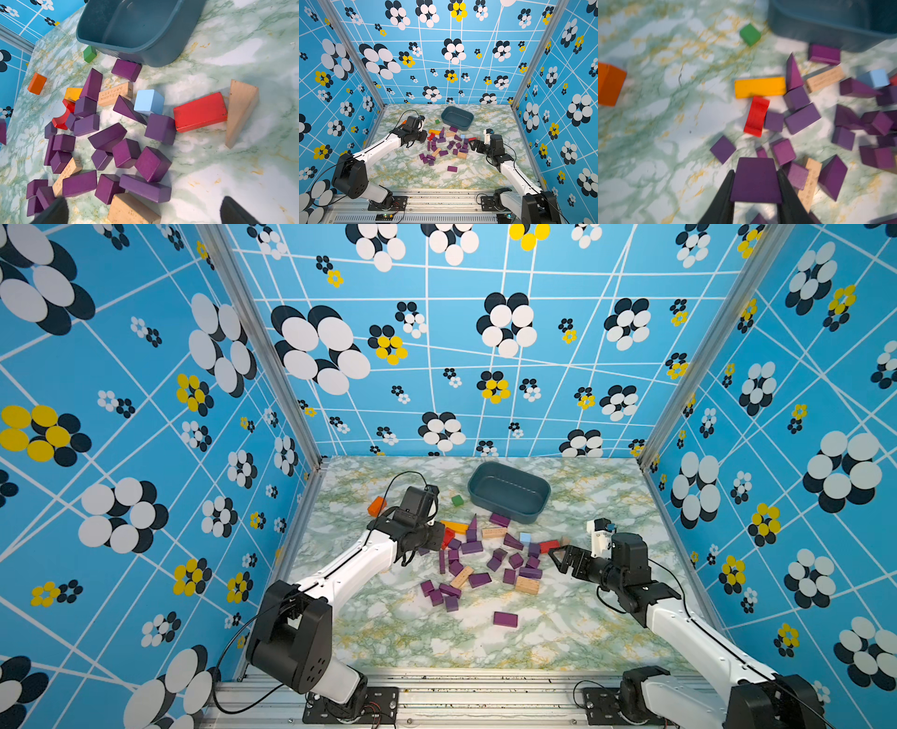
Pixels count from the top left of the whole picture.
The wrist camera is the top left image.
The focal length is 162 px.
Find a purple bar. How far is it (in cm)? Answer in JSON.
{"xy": [145, 188], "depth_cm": 18.7}
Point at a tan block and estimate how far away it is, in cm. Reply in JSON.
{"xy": [133, 220], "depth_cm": 18.4}
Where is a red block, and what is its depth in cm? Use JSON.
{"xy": [199, 112], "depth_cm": 19.3}
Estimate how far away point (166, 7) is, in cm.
28.9
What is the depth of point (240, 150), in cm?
17.2
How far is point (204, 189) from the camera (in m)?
0.18
